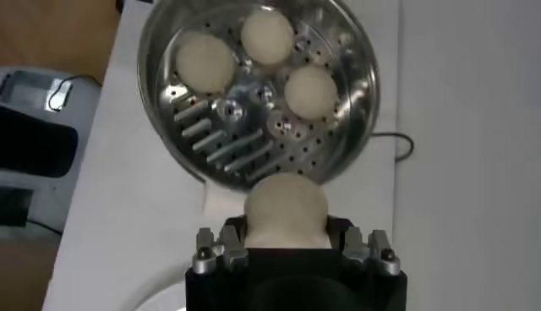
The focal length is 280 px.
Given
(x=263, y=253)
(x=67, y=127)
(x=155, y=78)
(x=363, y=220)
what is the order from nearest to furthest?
(x=263, y=253) → (x=155, y=78) → (x=363, y=220) → (x=67, y=127)

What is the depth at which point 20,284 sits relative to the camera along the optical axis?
981mm

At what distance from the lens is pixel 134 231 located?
459 mm

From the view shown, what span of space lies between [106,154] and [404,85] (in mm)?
621

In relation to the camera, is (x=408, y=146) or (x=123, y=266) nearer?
(x=123, y=266)

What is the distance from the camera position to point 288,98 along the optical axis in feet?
1.262

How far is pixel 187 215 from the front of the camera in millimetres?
481

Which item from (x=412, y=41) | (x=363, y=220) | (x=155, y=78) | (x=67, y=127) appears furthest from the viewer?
(x=67, y=127)

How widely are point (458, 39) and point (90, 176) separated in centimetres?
86.1

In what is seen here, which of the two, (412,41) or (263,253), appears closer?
(263,253)

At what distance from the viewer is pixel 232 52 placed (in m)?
0.388

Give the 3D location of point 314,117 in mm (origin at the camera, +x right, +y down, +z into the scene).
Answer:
(56, -55, 387)

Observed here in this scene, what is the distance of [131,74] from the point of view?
502 millimetres

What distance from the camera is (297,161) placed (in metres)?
0.387

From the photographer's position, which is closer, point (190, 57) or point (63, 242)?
point (190, 57)

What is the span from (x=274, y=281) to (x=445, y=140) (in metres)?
0.628

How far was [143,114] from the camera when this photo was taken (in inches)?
19.52

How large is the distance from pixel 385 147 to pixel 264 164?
1.090 feet

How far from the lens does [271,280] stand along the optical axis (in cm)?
13.6

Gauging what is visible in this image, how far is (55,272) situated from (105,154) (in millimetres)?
196

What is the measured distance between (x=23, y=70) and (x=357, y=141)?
1.153m

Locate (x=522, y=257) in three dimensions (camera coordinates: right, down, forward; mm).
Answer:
(552, 223, 609)

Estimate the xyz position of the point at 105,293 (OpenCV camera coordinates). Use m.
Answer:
(-0.267, 0.217, 0.434)
